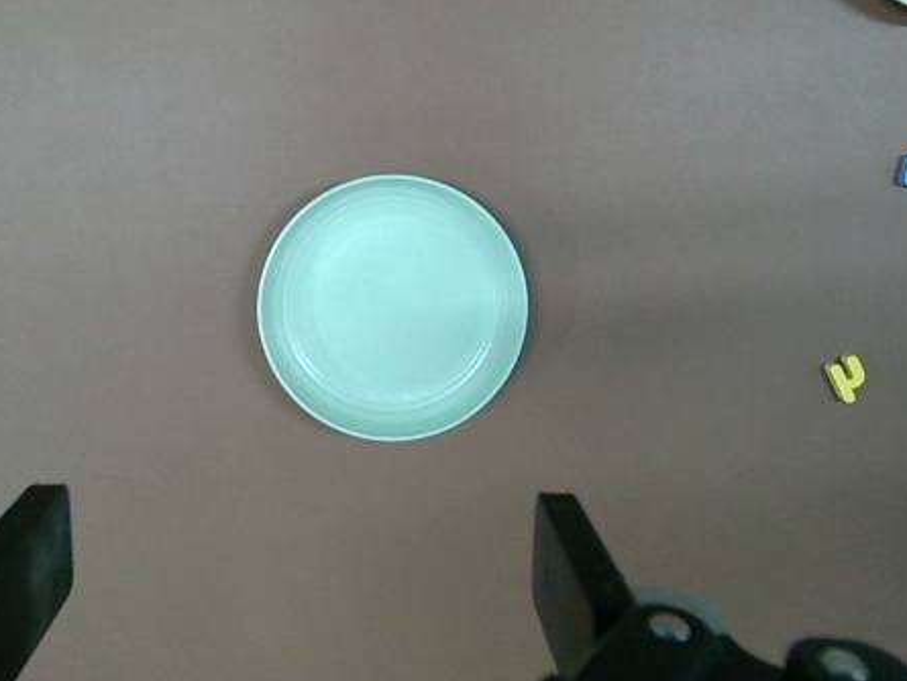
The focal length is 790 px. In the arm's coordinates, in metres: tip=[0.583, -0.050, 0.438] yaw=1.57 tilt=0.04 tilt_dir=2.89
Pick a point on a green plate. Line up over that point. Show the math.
Green plate: pixel (394, 286)
Where the gripper would land: (335, 283)
Gap right in the image ≈ 0.045 m
Gap up in the image ≈ -0.003 m
Image right, in the arm's axes = (cos(yaw), sin(yaw)) = (cos(1.57), sin(1.57)) = (0.001, 1.000)
Image up, in the arm's axes = (-sin(yaw), cos(yaw)) = (-1.000, 0.001)
Move = gap right × image right + gap up × image up = 0.045 × (0.001, 1.000) + (-0.003) × (-1.000, 0.001) = (0.003, 0.045) m
Target = tip + move = (0.583, -0.050) + (0.003, 0.045) = (0.586, -0.005) m
Length of the move = √(0.003² + 0.045²) = 0.045 m
Lined up already (within 0.02 m)? 0.045 ≥ 0.02, so no
